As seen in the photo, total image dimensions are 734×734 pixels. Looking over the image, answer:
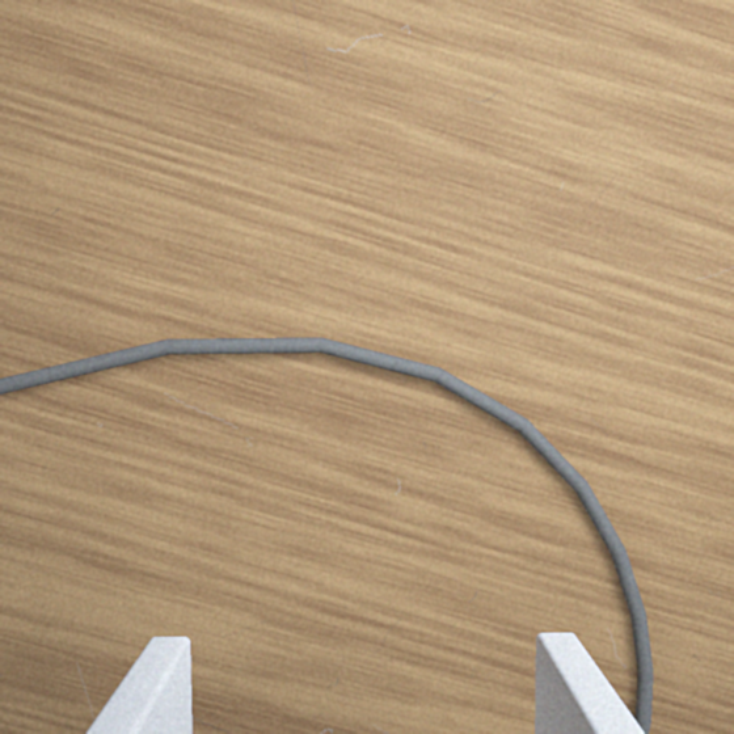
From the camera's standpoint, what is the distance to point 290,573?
0.216 metres

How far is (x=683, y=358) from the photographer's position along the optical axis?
212 millimetres

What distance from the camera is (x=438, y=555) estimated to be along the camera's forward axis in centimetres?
21.6

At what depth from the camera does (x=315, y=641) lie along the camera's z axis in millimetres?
217

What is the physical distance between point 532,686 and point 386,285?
0.160 meters

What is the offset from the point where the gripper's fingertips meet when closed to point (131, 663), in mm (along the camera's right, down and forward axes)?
(-87, 52, 110)

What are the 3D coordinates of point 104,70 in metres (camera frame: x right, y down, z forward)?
(-0.091, -0.103, 0.202)

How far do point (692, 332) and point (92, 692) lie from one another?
0.259m

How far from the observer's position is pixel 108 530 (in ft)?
0.700

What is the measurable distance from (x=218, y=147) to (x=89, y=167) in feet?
0.149

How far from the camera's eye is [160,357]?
0.209m

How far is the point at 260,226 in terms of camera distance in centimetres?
20.6

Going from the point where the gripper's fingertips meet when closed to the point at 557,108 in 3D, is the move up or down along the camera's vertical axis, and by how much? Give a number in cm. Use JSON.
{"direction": "up", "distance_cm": 15.0}

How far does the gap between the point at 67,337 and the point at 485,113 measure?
168 mm

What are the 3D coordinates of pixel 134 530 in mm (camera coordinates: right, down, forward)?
(-85, 60, 213)

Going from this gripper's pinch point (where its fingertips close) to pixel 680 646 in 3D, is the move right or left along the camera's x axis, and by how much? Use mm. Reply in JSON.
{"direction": "right", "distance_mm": 119}

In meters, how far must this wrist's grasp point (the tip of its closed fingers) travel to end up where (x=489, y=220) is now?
0.156

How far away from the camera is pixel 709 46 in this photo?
204 mm

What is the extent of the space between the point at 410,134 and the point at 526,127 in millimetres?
41

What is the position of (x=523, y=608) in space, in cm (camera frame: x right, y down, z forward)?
(5.9, 9.0, 21.8)

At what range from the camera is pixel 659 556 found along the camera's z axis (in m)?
0.217

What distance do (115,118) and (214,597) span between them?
17.5 centimetres
